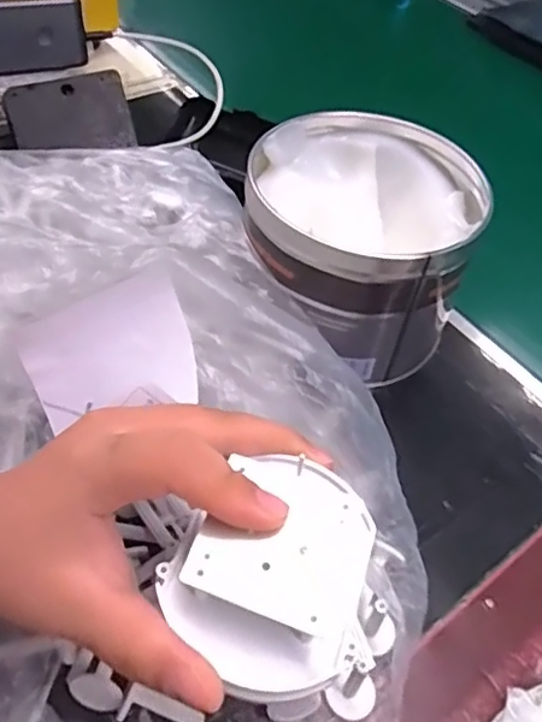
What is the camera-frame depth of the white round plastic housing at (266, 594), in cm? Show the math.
Edges: (269, 455), (267, 704)
Actual size across the line of sight ≈ 7.5 cm
Apparent size = √((269 - 267)² + (704 - 455)²) = 249 px
Focal length ≈ 670 px
Distance = focal length · actual size / apparent size = 670 · 7.5 / 249 = 20.2 cm
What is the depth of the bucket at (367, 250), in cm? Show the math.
Edges: (371, 113), (372, 388)
Actual size across the line of sight ≈ 16.0 cm
Apparent size = √((372 - 371)² + (388 - 113)²) = 275 px
Distance = focal length · actual size / apparent size = 670 · 16.0 / 275 = 39.0 cm
